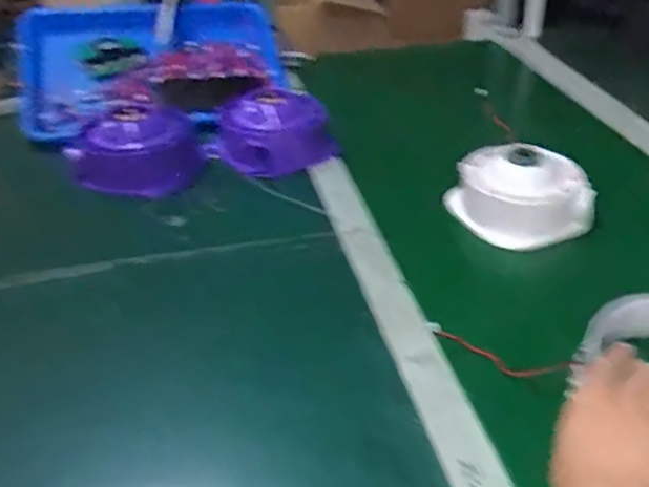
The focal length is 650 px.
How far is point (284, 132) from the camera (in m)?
0.76
